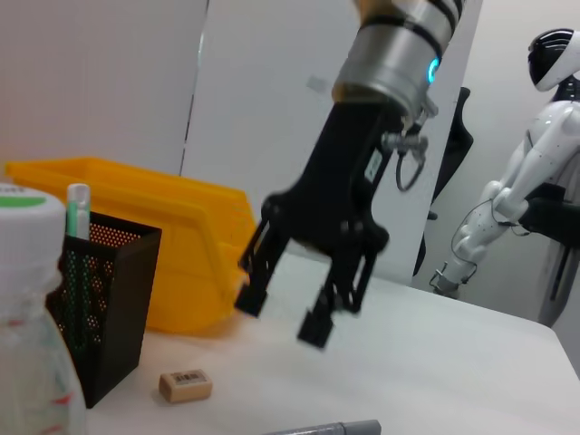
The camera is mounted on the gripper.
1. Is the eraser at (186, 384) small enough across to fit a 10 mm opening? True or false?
False.
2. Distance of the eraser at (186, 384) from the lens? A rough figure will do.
The eraser at (186, 384) lies at roughly 386 mm from the camera.
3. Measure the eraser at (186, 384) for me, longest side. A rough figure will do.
At full length, the eraser at (186, 384) measures close to 38 mm.
